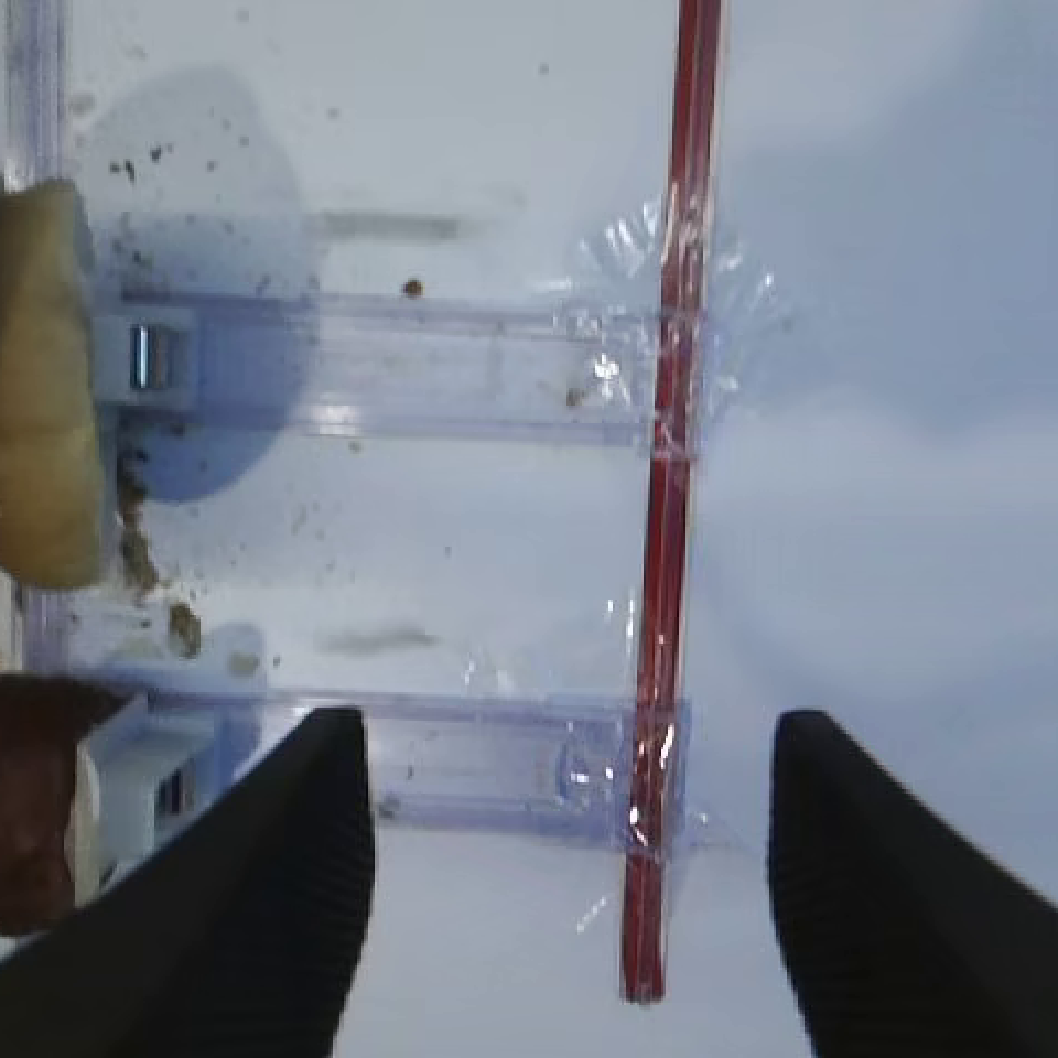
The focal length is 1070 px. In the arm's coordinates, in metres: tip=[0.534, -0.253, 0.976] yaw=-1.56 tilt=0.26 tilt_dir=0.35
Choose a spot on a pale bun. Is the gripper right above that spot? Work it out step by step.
Pale bun: at (16, 314)
Where the gripper would land: (621, 536)
Error right in the image: about -0.107 m
Error up in the image: about 0.053 m
Image right, in the arm's axes = (cos(yaw), sin(yaw)) = (cos(-1.56), sin(-1.56)) = (0.011, -1.000)
Image up, in the arm's axes = (-sin(yaw), cos(yaw)) = (1.000, 0.011)
Move = error right * image right + error up * image up = -0.107 * (0.011, -1.000) + 0.053 * (1.000, 0.011) = (0.052, 0.108) m
New position = tip + move = (0.534, -0.253) + (0.052, 0.108) = (0.586, -0.145) m
Length of the move = sqrt(0.052^2 + 0.108^2) = 0.120 m
Lined up (within 0.02 m)? 0.120 >= 0.02, so no
